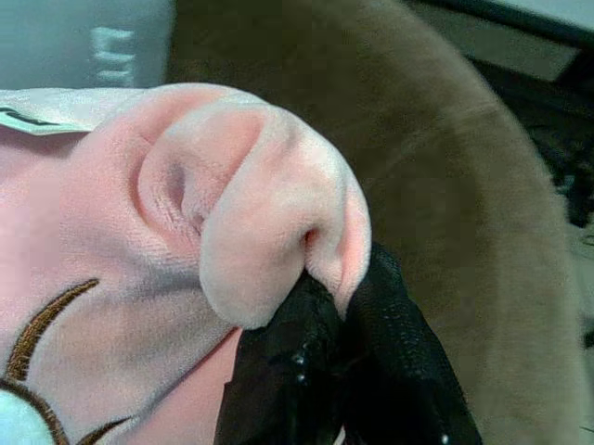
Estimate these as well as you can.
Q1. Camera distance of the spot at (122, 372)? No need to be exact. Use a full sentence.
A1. As far as I can tell, the spot at (122, 372) is 0.09 metres from the camera.

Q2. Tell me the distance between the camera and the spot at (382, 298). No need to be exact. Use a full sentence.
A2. The range from the camera to the spot at (382, 298) is 0.07 metres.

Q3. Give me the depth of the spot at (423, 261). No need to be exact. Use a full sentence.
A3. Seen from the camera, the spot at (423, 261) lies at a depth of 0.29 metres.

